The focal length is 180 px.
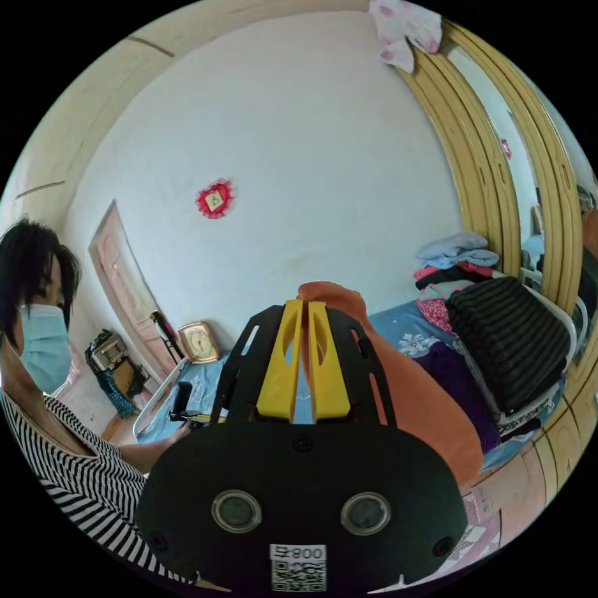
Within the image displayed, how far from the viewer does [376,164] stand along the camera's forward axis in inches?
27.72

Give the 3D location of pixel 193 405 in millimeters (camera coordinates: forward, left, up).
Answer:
(797, 598, -590)

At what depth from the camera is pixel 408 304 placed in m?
0.886

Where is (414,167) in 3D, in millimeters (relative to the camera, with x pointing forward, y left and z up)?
(669, -593, 691)

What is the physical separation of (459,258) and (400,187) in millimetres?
467

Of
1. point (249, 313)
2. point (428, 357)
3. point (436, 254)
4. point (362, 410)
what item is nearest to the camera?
point (362, 410)

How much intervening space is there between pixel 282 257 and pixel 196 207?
61.4cm

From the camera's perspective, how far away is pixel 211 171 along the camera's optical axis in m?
0.807

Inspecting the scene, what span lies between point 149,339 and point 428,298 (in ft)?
8.033

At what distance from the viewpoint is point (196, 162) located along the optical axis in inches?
30.96

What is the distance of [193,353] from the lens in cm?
122.6

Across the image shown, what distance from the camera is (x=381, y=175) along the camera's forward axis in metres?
0.723

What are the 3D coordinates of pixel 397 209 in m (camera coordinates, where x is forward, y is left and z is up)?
(0.771, -0.501, 0.461)

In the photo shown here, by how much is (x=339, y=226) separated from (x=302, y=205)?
216 millimetres

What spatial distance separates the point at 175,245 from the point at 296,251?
31.70 inches

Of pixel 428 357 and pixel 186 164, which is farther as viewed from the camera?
pixel 186 164

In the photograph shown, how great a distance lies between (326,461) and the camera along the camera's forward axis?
0.038 m

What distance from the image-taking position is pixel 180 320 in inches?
47.10

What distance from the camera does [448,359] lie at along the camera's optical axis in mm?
484

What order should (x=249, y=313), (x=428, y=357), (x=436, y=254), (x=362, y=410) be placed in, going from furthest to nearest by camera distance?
(x=249, y=313)
(x=436, y=254)
(x=428, y=357)
(x=362, y=410)

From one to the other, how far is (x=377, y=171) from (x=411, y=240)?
1.297ft

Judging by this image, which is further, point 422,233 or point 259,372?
point 422,233
